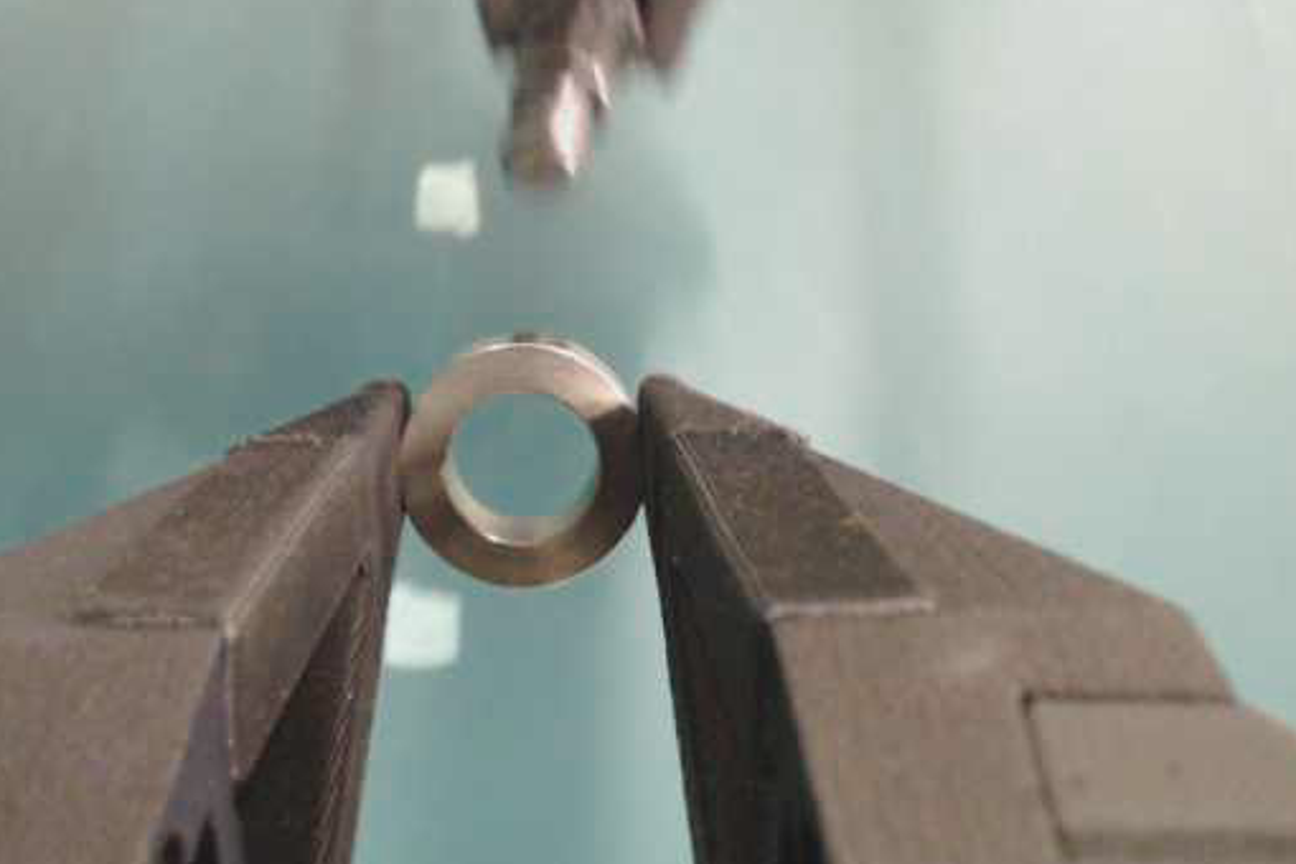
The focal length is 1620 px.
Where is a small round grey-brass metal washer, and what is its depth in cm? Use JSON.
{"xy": [512, 550], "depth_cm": 16.0}
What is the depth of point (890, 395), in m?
0.29
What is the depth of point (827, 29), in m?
0.35
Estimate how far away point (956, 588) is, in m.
0.09
